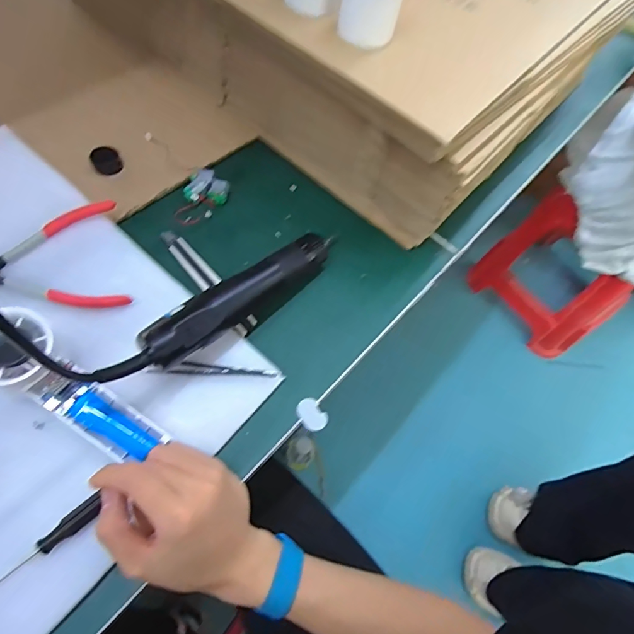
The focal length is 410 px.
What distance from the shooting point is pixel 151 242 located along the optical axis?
41.9 cm

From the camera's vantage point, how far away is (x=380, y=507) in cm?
98.0

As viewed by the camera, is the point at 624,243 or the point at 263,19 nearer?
the point at 263,19

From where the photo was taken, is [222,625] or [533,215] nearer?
[222,625]

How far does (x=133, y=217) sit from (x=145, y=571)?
32.4cm

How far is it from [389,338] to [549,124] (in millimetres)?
712

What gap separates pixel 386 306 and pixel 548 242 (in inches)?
47.59

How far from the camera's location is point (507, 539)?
95.5 centimetres

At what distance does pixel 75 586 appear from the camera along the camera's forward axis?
27.9 centimetres

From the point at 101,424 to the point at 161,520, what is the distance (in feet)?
0.340

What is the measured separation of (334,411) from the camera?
3.526 ft

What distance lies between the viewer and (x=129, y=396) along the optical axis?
33.6 centimetres

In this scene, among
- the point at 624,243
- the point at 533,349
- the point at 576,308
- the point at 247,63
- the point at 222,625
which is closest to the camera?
the point at 247,63

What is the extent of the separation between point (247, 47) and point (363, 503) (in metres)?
0.926

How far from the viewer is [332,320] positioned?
16.91 inches

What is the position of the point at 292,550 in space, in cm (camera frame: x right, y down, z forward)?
(-1.9, 18.1, 32.2)

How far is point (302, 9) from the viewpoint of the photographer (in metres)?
0.384

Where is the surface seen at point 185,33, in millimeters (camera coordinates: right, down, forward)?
(-148, -321, 468)

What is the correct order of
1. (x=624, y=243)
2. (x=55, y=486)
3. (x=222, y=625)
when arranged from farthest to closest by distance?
(x=624, y=243), (x=222, y=625), (x=55, y=486)

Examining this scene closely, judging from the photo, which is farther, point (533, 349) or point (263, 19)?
point (533, 349)

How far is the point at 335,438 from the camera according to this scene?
103.9 centimetres

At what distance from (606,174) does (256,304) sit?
34.01 inches

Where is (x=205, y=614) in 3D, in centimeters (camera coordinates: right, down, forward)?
(-21.7, 57.9, 80.8)
